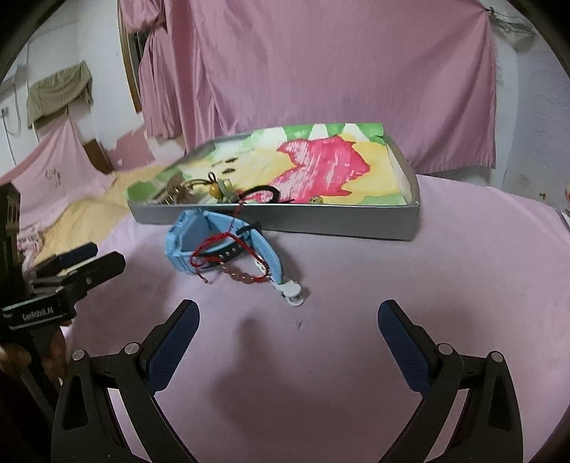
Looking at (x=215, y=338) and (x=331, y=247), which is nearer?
(x=215, y=338)

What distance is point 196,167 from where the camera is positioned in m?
0.36

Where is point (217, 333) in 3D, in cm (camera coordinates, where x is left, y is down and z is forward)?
(4.8, 6.4, 13.6)

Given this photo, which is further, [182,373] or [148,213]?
[148,213]

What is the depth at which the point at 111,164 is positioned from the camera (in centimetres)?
176.6

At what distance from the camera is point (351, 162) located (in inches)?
11.44

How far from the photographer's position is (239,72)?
75.7 centimetres

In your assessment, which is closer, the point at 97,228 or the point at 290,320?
the point at 290,320

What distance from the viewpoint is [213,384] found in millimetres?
109

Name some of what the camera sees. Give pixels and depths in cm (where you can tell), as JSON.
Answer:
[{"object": "red string bracelet", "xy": [231, 256]}, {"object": "grey tray", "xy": [321, 222], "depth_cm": 17.7}, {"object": "blue watch", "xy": [216, 248], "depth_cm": 16.1}, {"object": "yellow bead", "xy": [215, 191], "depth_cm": 25.1}]

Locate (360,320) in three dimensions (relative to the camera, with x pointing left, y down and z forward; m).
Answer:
(-0.048, 0.052, 0.130)

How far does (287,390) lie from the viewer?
0.10m

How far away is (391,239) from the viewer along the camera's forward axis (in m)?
0.18

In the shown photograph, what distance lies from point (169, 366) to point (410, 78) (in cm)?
106.7

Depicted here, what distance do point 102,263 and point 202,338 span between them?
0.09 m

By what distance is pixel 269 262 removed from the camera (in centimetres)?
15.7

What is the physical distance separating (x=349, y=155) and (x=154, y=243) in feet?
0.96
